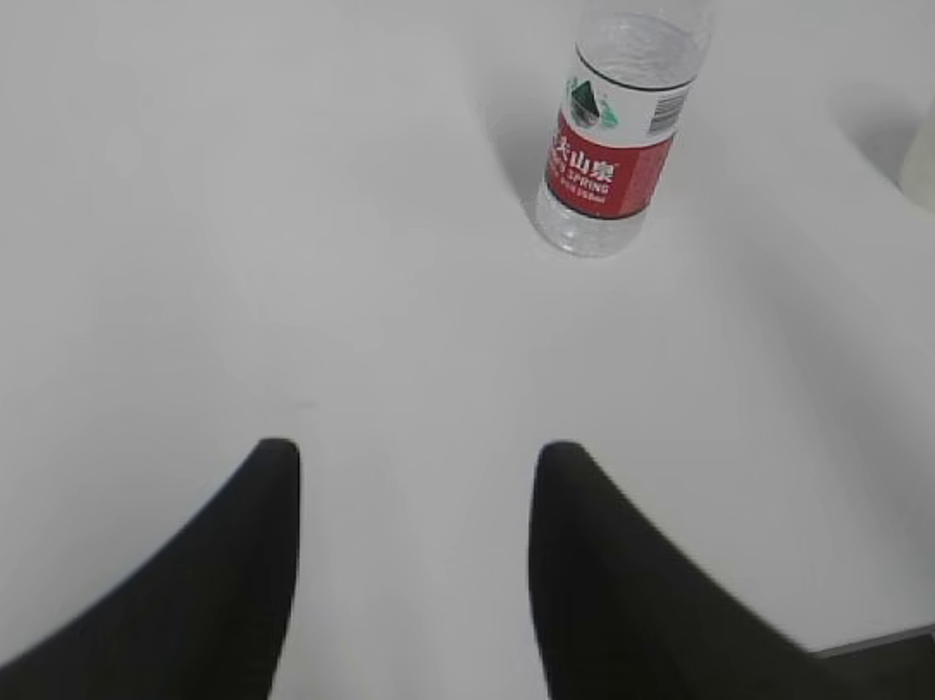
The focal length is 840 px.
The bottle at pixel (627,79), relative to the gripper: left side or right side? That's right.
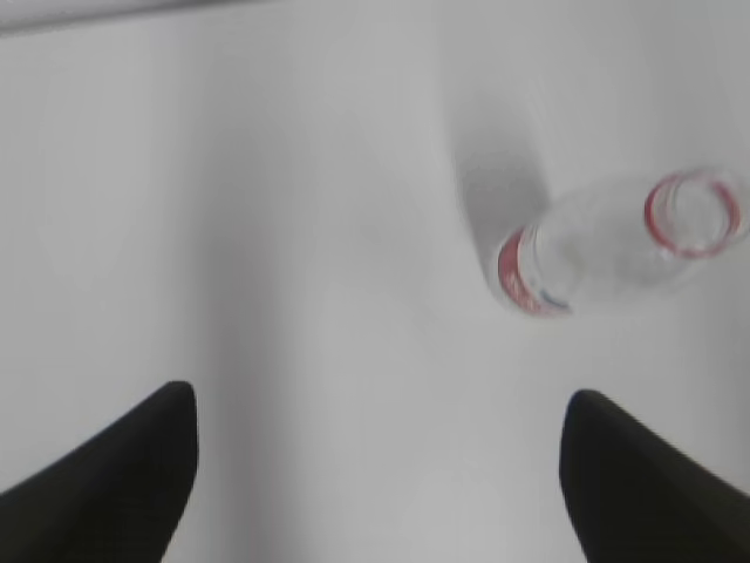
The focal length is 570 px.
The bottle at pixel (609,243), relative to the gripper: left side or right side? That's right.
